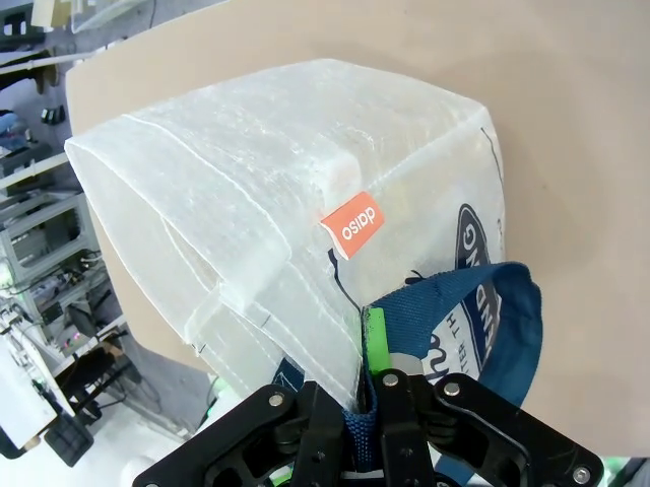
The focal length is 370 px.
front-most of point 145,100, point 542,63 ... point 542,63
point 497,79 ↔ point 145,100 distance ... 0.49 m
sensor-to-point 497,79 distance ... 0.28 m
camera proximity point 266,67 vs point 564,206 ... point 564,206
